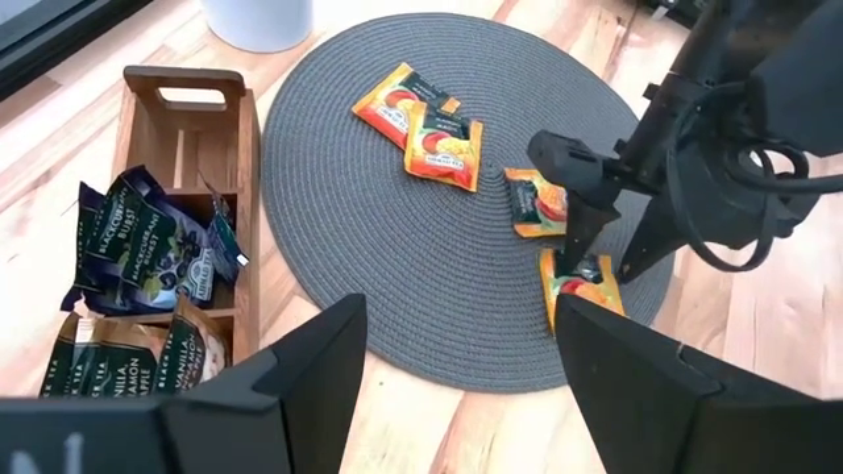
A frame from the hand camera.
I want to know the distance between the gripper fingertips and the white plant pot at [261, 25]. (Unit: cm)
About 33.9 centimeters.

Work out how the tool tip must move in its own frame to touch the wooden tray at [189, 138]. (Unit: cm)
Using the gripper's own axes, the move from the fingertips to the wooden tray at [189, 138] is 18.0 centimeters to the left, 2.1 centimeters up and 21.3 centimeters forward.

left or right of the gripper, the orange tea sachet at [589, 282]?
Hmm, right.

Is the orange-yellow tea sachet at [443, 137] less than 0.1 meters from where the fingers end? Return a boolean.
false

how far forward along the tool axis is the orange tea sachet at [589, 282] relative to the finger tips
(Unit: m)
0.208 meters forward.

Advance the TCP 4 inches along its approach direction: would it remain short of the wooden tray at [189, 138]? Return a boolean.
true

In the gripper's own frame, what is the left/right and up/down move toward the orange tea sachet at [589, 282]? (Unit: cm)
Move 11.9 centimeters to the right and 9.0 centimeters down.

